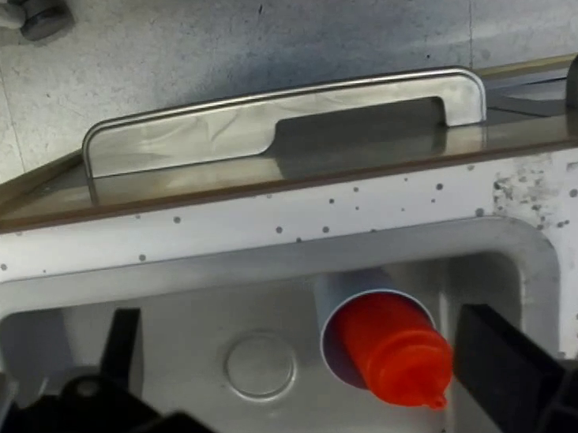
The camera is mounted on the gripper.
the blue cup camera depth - 25.5 cm.
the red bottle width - 3.4 cm.
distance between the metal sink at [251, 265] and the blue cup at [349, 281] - 4.8 cm.
